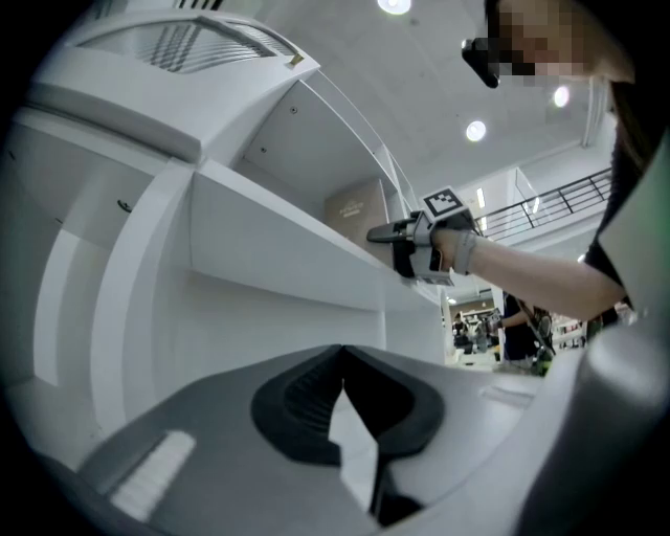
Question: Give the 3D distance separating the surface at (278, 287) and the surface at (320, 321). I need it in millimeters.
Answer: The segment joining the surface at (278, 287) and the surface at (320, 321) has a length of 185 millimeters.

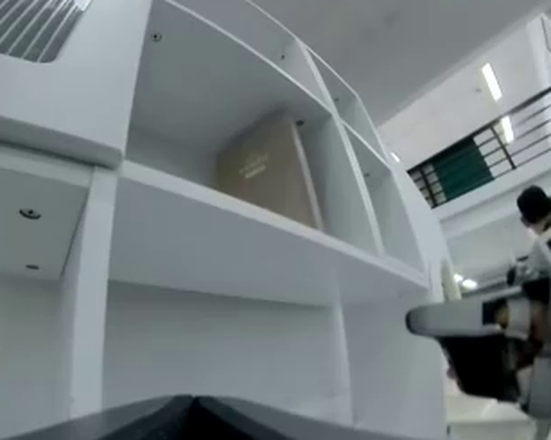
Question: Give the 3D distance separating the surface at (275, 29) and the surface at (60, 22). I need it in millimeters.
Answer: The segment joining the surface at (275, 29) and the surface at (60, 22) has a length of 656 millimeters.

